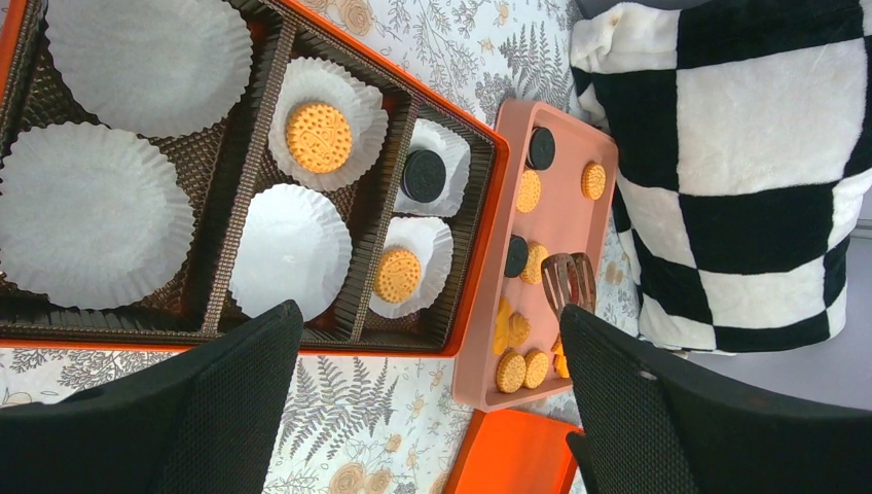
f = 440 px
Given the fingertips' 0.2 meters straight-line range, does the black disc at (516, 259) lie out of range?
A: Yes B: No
A
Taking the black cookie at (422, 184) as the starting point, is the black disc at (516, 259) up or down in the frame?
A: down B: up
A
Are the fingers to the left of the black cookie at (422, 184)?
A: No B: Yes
A
